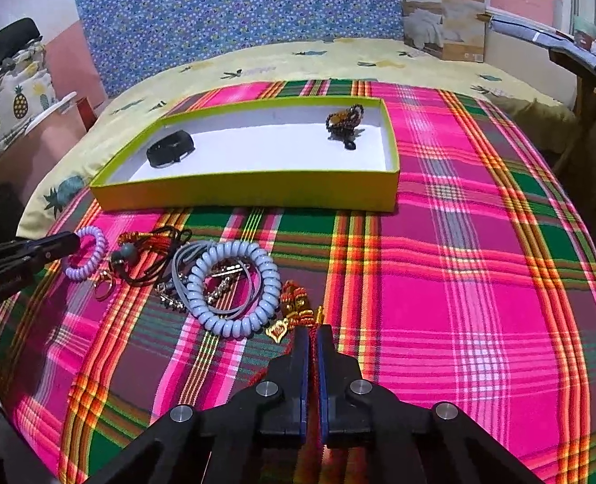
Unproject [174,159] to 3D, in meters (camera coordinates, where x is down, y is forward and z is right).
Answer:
(-0.091, 0.267, -0.132)

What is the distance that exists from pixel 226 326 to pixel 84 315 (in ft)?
0.407

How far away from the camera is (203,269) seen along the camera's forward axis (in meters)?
0.147

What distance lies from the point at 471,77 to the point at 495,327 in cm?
108.2

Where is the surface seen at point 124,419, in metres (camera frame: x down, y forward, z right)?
(0.092, 0.102, -0.095)

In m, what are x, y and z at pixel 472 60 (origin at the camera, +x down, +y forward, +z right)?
(-0.983, 0.986, 0.887)

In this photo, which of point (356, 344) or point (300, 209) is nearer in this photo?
point (356, 344)

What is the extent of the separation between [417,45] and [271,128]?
57.55 inches

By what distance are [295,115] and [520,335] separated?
292 mm

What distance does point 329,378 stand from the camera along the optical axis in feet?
0.259

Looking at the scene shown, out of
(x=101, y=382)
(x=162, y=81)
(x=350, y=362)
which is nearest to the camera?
(x=350, y=362)

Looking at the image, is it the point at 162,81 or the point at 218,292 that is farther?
the point at 162,81

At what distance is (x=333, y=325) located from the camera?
135mm

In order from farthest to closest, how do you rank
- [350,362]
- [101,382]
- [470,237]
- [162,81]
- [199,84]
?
[162,81], [199,84], [470,237], [101,382], [350,362]

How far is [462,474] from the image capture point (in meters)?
0.036

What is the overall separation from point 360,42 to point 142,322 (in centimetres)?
156.4

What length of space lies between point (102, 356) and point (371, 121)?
12.60 inches

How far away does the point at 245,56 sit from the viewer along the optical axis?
108.5 centimetres

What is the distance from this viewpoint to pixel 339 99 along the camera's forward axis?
266 mm

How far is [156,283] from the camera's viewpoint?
0.160 meters

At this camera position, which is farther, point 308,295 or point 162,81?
point 162,81

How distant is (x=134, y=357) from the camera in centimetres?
12.9

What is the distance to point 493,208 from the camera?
180 mm
